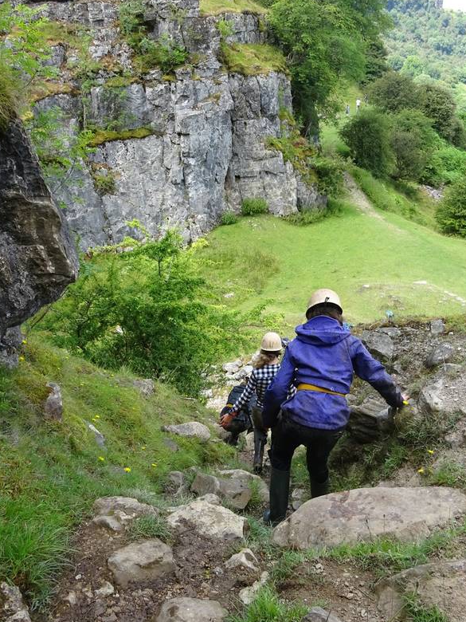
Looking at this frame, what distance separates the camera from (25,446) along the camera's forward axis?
404cm

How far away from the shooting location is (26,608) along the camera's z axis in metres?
2.65

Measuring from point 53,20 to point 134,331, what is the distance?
22.0 meters

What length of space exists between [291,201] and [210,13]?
9.78 meters

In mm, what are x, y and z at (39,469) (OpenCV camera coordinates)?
(-1405, 1151, 3764)

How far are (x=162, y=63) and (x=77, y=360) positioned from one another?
20640 millimetres

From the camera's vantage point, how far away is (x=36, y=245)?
3.92 meters

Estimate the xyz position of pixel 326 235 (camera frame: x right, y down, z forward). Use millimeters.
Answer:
(4329, -3452, 23692)

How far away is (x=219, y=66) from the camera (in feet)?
80.2

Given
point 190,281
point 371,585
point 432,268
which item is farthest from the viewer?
point 432,268

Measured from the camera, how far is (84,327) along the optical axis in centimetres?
879

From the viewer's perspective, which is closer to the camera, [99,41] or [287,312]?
[287,312]

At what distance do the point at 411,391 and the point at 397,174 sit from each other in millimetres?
32928

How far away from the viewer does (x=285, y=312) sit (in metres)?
16.8

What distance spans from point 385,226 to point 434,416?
69.0ft

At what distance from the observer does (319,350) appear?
423cm

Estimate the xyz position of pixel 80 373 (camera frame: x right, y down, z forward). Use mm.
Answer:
(-1943, 803, 6639)

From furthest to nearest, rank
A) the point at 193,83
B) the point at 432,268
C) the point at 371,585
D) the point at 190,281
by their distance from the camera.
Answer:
1. the point at 193,83
2. the point at 432,268
3. the point at 190,281
4. the point at 371,585

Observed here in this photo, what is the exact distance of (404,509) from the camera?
147 inches

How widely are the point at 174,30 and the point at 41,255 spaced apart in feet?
78.0

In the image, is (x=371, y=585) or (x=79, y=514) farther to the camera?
(x=79, y=514)

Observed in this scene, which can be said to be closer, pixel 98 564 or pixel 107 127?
pixel 98 564

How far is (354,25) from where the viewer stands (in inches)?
1275
